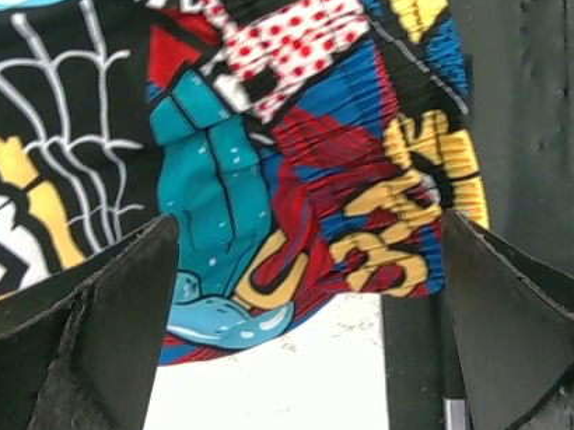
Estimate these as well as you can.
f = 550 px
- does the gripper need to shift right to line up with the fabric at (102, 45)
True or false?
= false
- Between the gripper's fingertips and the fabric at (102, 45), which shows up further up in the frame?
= the fabric at (102, 45)
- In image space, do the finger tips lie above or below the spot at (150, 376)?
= above
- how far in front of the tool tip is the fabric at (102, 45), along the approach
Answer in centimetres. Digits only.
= 4.5
